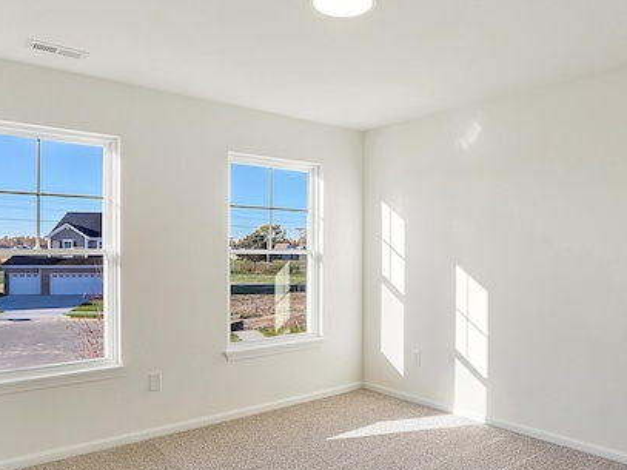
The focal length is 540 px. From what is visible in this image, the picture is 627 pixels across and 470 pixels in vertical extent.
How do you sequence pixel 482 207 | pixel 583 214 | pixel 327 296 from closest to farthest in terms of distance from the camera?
1. pixel 583 214
2. pixel 482 207
3. pixel 327 296

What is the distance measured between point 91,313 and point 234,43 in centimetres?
203

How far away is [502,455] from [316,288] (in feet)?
7.13

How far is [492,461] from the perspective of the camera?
3202 millimetres

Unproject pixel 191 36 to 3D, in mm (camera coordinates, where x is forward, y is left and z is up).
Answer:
(2973, 630, 1039)

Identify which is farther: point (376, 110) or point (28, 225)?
point (376, 110)

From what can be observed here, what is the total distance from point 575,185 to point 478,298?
3.59 ft

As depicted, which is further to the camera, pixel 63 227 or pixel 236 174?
pixel 236 174

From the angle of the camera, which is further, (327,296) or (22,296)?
(327,296)

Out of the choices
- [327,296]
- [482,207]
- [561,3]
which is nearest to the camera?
[561,3]

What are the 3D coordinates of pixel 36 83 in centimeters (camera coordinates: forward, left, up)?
(350, 167, 91)

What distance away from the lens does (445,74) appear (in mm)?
3451

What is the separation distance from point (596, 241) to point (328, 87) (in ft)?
6.71

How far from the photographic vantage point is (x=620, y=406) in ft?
10.3

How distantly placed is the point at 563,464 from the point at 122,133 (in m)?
3.55

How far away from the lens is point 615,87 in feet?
10.7

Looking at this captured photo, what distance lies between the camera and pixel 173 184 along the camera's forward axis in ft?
13.2

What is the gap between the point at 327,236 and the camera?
4873 mm

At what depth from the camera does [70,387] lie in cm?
356

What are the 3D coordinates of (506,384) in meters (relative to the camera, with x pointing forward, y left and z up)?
(3.80, -1.41, -1.09)

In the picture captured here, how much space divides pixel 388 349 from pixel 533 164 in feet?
6.80

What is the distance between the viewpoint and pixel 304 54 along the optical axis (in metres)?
3.18

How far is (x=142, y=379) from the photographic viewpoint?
3.84 meters
